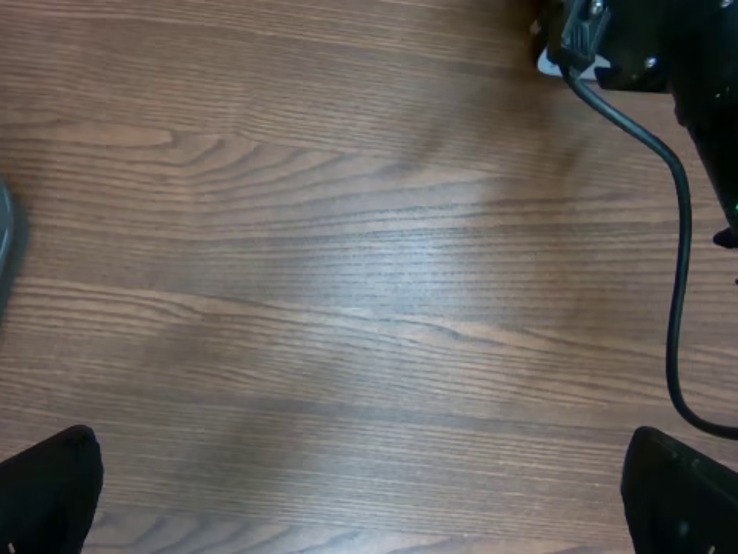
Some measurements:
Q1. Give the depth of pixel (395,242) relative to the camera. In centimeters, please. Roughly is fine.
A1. 39 centimeters

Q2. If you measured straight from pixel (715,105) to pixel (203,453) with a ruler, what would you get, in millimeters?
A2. 375 millimeters

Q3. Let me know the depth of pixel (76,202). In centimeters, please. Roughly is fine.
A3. 36 centimeters

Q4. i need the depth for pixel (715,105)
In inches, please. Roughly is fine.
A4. 9 inches

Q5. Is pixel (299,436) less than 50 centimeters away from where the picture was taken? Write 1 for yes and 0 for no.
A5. 1

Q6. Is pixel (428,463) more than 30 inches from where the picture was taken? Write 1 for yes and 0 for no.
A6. 0

